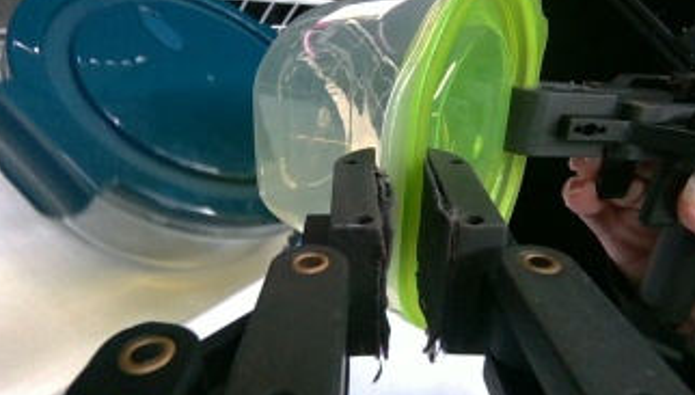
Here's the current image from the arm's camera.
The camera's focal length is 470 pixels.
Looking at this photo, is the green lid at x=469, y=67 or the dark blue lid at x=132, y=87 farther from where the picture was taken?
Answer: The dark blue lid is more distant.
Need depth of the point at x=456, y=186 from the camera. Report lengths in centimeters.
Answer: 8.8 cm or so.
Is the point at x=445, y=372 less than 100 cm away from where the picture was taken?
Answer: Yes
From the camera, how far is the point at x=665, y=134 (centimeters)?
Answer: The camera is 16.4 cm from the point at x=665, y=134.
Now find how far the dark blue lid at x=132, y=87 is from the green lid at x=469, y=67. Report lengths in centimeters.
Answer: 13.3 cm
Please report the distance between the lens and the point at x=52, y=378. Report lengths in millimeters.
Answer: Roughly 172 mm.
